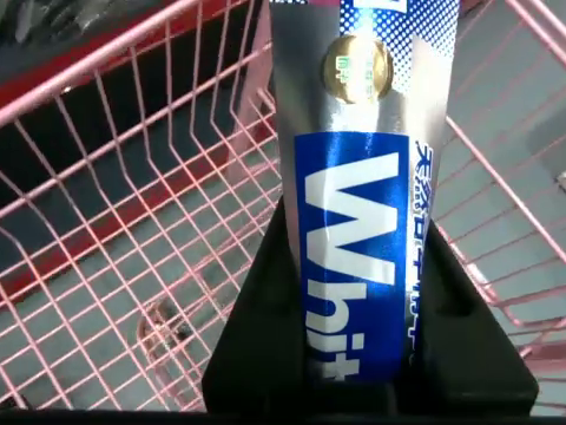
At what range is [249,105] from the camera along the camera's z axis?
481 millimetres

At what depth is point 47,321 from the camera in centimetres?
90.0

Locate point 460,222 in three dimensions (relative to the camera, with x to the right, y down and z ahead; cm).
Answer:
(48.8, 2.8, 103.5)

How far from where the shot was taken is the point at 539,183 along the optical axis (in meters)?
1.087

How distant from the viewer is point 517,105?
1.139 meters

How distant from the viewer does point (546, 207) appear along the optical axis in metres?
1.060

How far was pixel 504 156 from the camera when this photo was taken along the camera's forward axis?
1.101 metres

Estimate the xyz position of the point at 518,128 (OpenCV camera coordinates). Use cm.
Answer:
(71.0, -25.5, 111.9)

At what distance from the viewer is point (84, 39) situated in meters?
0.524

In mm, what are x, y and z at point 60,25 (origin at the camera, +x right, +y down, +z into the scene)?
(-280, -237, 513)

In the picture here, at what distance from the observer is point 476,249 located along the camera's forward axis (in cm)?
101.6

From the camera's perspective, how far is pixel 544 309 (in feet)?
3.202

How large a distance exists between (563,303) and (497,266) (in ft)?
0.681
